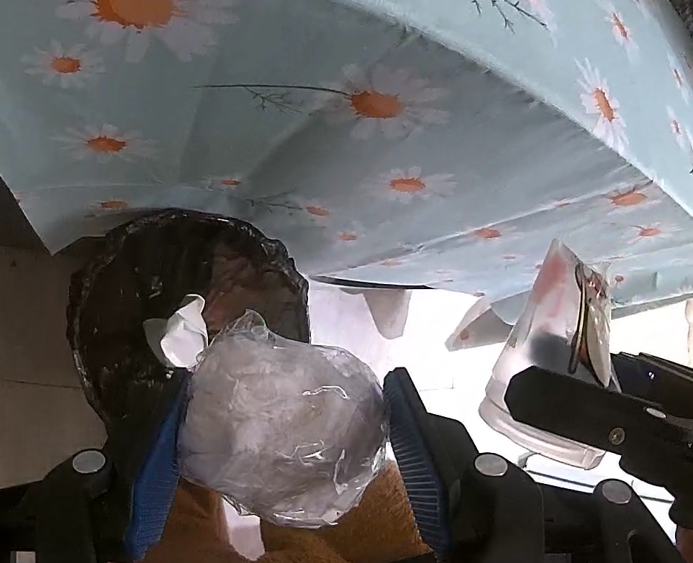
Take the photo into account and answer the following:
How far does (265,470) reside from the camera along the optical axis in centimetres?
9.0

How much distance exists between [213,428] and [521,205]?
267 millimetres

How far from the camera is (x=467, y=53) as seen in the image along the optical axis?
13.8 cm

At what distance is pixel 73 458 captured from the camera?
0.236 feet

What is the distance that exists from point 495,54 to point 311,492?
0.156 m

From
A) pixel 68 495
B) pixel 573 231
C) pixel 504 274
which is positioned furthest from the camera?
pixel 504 274

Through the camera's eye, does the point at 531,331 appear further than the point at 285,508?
Yes

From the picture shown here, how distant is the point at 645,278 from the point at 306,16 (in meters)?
0.677

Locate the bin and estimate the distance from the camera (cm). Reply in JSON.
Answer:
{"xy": [188, 307], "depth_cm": 45.0}

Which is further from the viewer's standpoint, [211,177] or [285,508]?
[211,177]

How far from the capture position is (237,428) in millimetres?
90

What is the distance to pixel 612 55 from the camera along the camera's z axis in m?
0.220

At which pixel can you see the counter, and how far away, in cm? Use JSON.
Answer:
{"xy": [293, 2], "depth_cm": 11.3}

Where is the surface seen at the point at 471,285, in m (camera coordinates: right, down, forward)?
(0.194, 0.007, 0.670)

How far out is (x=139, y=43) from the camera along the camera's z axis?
0.421ft

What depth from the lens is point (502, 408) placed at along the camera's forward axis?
14.8 cm

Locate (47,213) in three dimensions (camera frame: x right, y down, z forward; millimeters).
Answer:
(-258, -58, 320)

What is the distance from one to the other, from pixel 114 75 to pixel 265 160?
0.372 ft

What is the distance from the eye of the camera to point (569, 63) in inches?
7.04
